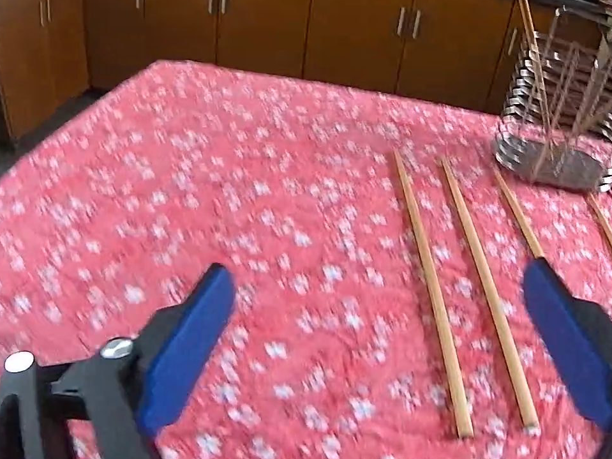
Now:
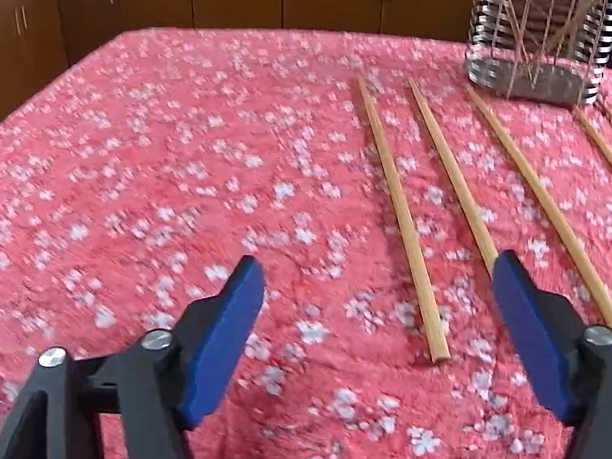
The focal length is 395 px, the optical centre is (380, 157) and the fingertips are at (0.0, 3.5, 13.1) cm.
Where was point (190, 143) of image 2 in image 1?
[239, 211]
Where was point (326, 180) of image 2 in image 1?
[370, 266]
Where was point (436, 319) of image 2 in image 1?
[463, 400]
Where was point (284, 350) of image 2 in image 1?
[340, 423]
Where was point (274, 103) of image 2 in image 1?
[316, 174]
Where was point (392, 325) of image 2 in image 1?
[427, 405]
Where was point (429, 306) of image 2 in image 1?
[457, 389]
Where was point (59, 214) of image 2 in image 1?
[110, 271]
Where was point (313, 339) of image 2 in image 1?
[363, 414]
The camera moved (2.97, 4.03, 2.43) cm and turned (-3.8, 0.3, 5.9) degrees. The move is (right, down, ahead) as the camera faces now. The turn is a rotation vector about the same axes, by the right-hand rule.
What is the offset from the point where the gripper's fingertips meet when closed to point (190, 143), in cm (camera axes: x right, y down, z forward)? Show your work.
In image 1: (239, 211)
Lens distortion: too large to triangulate
Depth ≈ 24.5 cm
Right of the camera ≈ -12.8 cm
Down from the camera ≈ -0.9 cm
From the fingertips = (right, down, depth) - fingertips = (-12.8, -0.9, 24.5) - (0.0, 3.5, 13.1) = (-12.8, -4.4, 11.4) cm
Is that point where the fingertips would close? no
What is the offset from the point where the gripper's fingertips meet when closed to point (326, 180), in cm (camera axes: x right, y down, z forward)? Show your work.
In image 1: (370, 266)
Lens distortion: small
With the camera's turn undone = (370, 266) rotated by (3.8, -0.3, -5.9) degrees = (378, 239)
Parallax in y = 239 - 180 = 59 px
Pixels from centre = 239 - 157 = 82 px
Depth = (focal length · move down - pixels from centre · move ahead) / parallax = (395 · 4.03 - 82 · 2.43) / 59 = (1591.85 - 199.26) / 59 = 1392.59 / 59 = 23.6 cm
Right of the camera = (x - centre x) · depth / focal length = (326 - 380) · 23.6 / 395 = -3.2 cm
Down from the camera = (y - centre y) · depth / focal length = (180 - 157) · 23.6 / 395 = 1.4 cm
From the fingertips = (right, down, depth) - fingertips = (-3.2, 1.4, 23.6) - (0.0, 3.5, 13.1) = (-3.2, -2.1, 10.5) cm
Is that point where the fingertips would close? no
